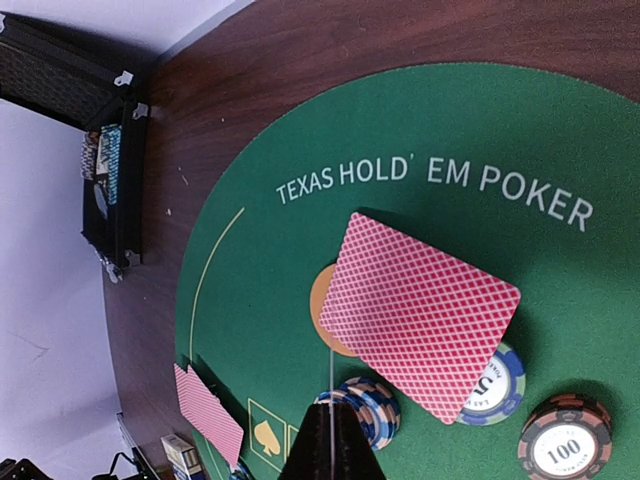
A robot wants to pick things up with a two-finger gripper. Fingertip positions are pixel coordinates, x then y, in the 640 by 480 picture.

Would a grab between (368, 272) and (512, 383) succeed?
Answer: No

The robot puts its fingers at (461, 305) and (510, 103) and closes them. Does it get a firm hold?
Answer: No

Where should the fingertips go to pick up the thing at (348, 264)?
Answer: [[402, 399], [446, 219]]

